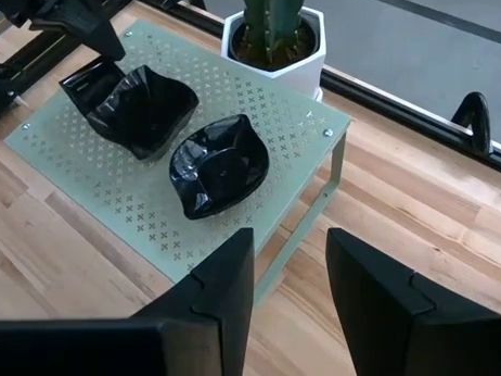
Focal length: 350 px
I need to move sideways to line up with the wavy-edged black plate at column 219, row 160, and the move is 5 cm to the left.
Along the gripper's pointing direction, the wavy-edged black plate at column 219, row 160 lies ahead of the fingertips by 21 cm.
